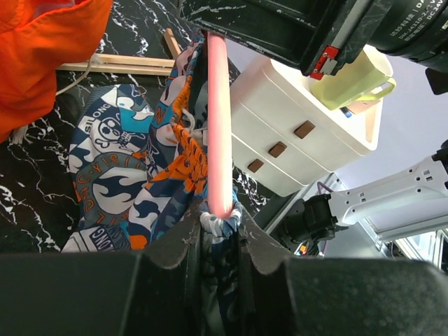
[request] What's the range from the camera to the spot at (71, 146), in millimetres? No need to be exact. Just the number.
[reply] 449
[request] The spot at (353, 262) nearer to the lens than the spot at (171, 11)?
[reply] yes
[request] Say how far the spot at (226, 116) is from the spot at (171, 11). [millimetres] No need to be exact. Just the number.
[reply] 801
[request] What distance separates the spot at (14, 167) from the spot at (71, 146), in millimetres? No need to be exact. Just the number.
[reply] 84
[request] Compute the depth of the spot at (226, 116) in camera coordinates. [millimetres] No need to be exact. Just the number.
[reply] 132
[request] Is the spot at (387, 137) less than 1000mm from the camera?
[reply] yes
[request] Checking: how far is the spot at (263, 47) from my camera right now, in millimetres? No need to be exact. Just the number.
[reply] 165
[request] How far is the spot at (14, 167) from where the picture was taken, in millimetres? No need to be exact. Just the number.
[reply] 410
